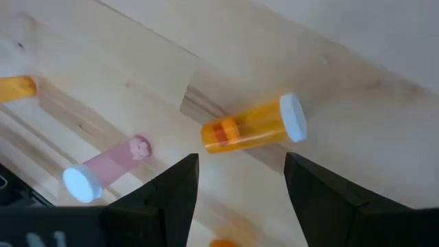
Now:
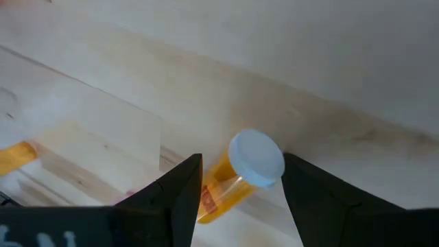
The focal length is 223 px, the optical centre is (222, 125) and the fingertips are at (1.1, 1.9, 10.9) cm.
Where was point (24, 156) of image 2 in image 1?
[23, 89]
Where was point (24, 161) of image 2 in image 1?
[20, 95]
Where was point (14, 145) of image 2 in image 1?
[14, 77]
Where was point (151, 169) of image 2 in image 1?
[171, 112]
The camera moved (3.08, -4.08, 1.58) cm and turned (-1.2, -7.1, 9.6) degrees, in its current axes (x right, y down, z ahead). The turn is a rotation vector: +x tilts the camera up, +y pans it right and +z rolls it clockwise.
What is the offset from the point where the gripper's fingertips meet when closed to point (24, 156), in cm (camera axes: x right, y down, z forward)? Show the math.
In image 1: (23, 89)
Lens distortion: small
With the camera's turn undone = (23, 89) rotated by (1.2, 7.1, -9.6) degrees = (64, 116)
Disparity in x = 64 - 24 = 40 px
Pixels from centre = 64 - 222 = -158 px
Depth = (focal length * move right - pixels from centre * move ahead) / disparity = (223 * 3.08 - (-158) * 1.58) / 40 = (686.84 - (-249.64)) / 40 = 936.48 / 40 = 23.4 cm
Right of the camera: about -21.1 cm
Down from the camera: about 3.2 cm
From the fingertips = (right, down, depth) - fingertips = (-21.1, 3.2, 23.4) - (1.1, 1.9, 10.9) = (-22.2, 1.3, 12.5) cm
Is that point where the fingertips would close? no
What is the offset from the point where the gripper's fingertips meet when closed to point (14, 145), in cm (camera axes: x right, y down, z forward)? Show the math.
In image 1: (14, 77)
Lens distortion: small
With the camera's turn undone = (14, 77) rotated by (1.2, 7.1, -9.6) degrees = (55, 107)
Disparity in x = 55 - 14 = 41 px
Pixels from centre = 55 - 222 = -167 px
Depth = (focal length * move right - pixels from centre * move ahead) / disparity = (223 * 3.08 - (-167) * 1.58) / 41 = (686.84 - (-263.86)) / 41 = 950.7 / 41 = 23.2 cm
Right of the camera: about -21.9 cm
Down from the camera: about 2.1 cm
From the fingertips = (right, down, depth) - fingertips = (-21.9, 2.1, 23.2) - (1.1, 1.9, 10.9) = (-23.0, 0.2, 12.3) cm
Is that point where the fingertips would close? no
